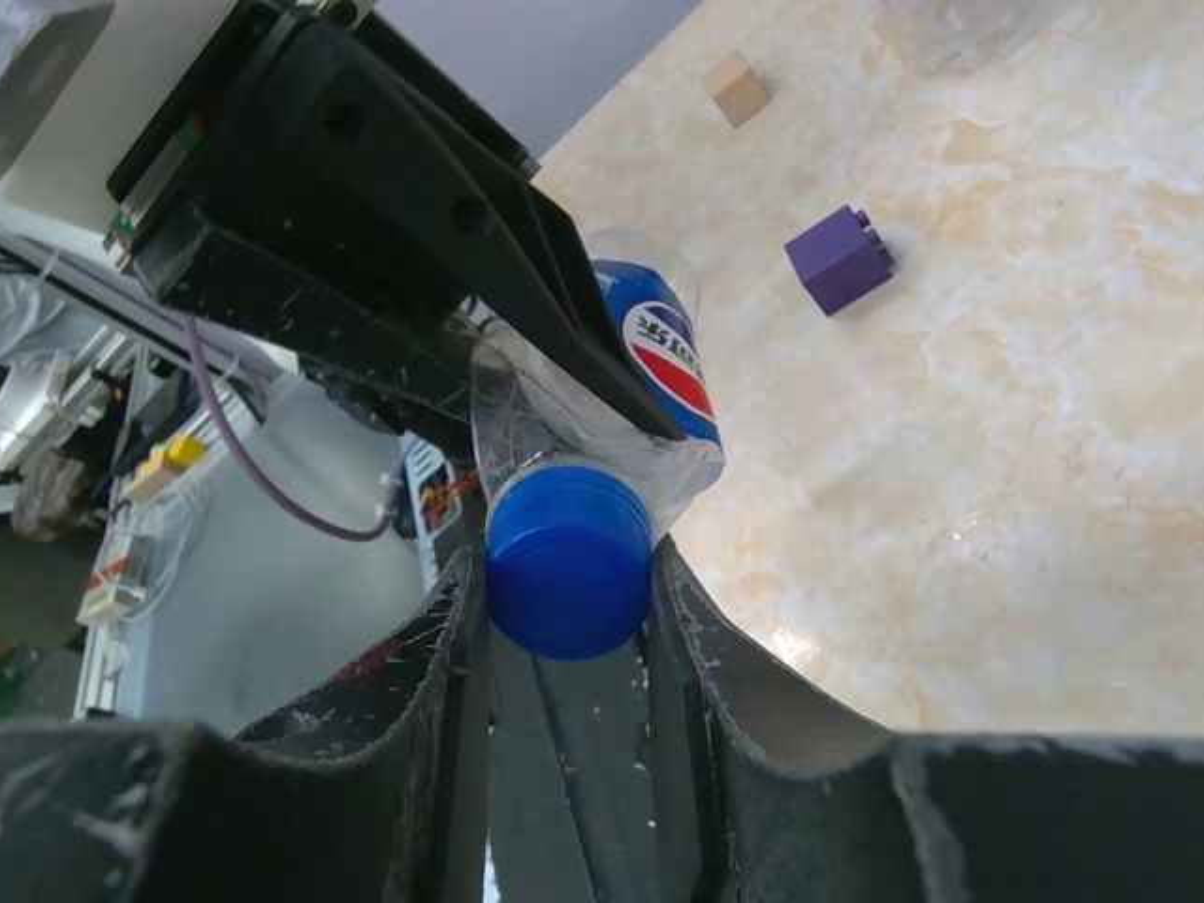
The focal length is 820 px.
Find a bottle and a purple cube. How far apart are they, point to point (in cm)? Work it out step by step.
Bottle: pixel (591, 484), depth ~ 14.4 cm
Purple cube: pixel (841, 258), depth ~ 40.2 cm
Offset in the image plane ~ 15.9 cm
Depth offset = 40.2 - 14.4 = 25.8 cm
Total distance = sqrt(offset in the image plane**2 + depth offset**2) = sqrt(15.9**2 + 25.8**2) = 30.3 cm
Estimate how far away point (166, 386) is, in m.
1.01
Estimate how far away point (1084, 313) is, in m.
0.34
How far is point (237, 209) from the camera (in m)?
0.16
